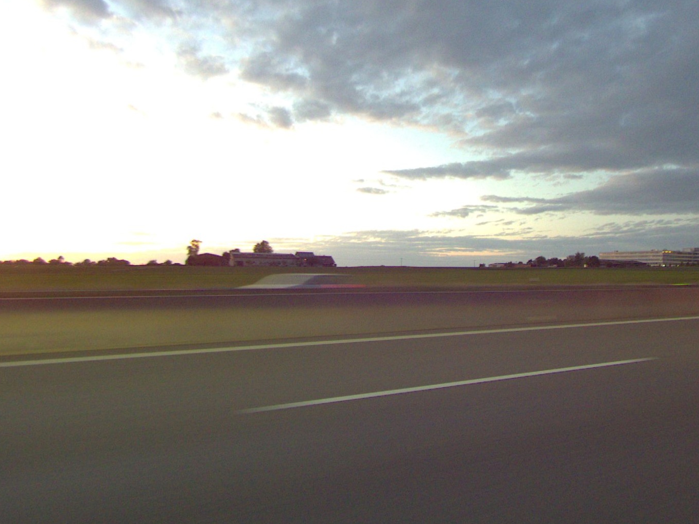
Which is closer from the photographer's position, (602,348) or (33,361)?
(33,361)

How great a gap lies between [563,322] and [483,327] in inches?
105

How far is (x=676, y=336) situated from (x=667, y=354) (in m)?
2.64

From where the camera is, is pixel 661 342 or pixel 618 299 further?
pixel 618 299

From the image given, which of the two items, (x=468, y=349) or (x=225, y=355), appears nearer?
(x=225, y=355)

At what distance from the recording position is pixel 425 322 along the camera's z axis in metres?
11.3

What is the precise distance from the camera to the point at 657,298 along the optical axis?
610 inches

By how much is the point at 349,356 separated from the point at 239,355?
172 cm

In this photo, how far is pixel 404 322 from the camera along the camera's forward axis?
36.1ft

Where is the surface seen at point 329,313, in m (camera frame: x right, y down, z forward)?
(-0.40, 1.02, 10.32)

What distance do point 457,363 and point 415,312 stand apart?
3829mm

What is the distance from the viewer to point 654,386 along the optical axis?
20.2ft

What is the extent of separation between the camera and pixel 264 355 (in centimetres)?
803

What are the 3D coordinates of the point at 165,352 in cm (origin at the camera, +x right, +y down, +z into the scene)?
(-288, 137, 815)

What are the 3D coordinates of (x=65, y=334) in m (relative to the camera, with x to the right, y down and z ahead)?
(-4.43, 1.09, 8.23)

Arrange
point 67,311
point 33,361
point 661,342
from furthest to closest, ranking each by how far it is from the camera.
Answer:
point 661,342 → point 67,311 → point 33,361

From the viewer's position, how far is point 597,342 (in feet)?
31.6

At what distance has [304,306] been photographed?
33.3 feet

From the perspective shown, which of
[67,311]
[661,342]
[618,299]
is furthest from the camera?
[618,299]

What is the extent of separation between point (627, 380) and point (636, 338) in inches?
169

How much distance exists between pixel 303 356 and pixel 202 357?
1557mm

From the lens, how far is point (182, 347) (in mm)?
8694

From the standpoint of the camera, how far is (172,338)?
885 centimetres
